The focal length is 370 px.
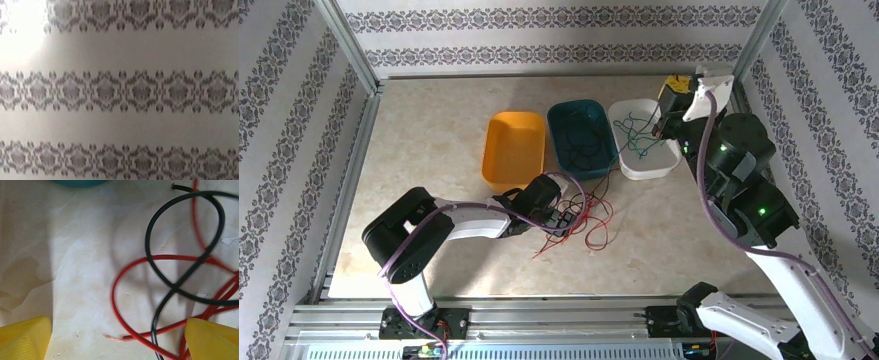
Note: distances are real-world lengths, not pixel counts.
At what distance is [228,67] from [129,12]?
6.75 inches

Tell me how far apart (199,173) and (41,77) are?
32.0cm

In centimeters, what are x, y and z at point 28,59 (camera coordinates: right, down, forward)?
(-15.4, -5.1, 61.8)

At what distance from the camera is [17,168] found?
2.276 feet

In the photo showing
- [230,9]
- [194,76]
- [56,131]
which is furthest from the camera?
[56,131]

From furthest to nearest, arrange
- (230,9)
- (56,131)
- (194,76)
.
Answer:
(56,131) > (194,76) > (230,9)

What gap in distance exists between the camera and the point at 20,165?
2.267 feet

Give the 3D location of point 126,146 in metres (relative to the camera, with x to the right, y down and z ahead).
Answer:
(0.013, 0.099, 0.643)

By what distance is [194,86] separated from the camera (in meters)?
0.590

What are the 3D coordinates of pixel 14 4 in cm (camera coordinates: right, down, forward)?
(-16.9, -13.7, 59.1)

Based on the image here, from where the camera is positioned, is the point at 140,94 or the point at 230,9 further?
the point at 140,94

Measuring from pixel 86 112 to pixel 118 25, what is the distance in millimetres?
158

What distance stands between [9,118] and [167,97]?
0.945 ft

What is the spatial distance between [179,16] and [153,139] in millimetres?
208

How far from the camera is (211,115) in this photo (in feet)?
1.975

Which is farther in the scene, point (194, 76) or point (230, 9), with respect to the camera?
point (194, 76)

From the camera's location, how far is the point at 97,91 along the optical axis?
2.030 feet

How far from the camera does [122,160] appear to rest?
653mm

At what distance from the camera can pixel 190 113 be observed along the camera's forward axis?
605 millimetres

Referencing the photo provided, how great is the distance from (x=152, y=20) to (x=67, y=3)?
0.133 m

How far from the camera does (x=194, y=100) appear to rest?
1.961ft

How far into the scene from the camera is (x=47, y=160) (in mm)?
678

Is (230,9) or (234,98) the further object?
(234,98)
